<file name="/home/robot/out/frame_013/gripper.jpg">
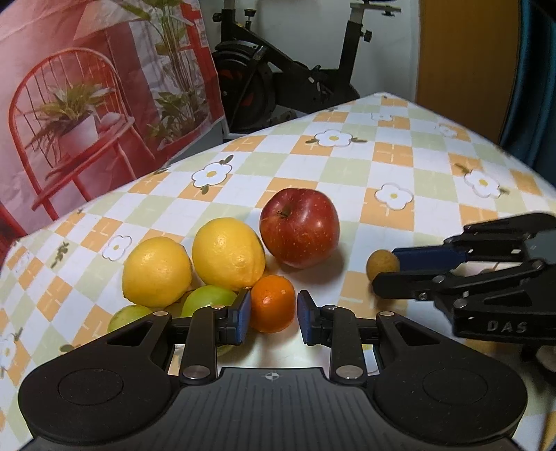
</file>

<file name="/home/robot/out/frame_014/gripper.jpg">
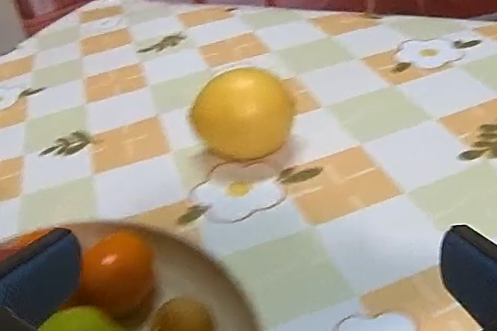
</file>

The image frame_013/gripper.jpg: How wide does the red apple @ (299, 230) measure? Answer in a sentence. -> For the red apple @ (299, 230), the width is 6.0 centimetres.
